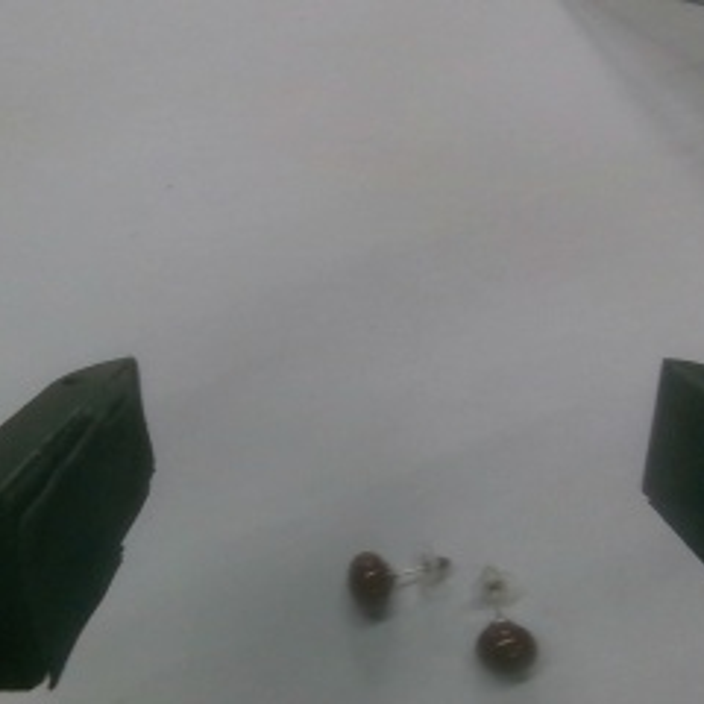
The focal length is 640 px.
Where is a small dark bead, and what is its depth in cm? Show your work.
Position in the image: (506, 643)
Edges: (483, 636), (533, 661)
Apparent size = √((533 - 483)² + (661 - 636)²) = 56 px
Real size ≈ 1.1 cm
Distance = focal length · real size / apparent size = 640 · 1.1 / 56 = 12.6 cm
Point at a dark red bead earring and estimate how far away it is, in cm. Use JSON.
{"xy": [374, 579], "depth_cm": 12.7}
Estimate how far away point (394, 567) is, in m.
0.137
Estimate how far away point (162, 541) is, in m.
0.144
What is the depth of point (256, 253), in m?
0.191
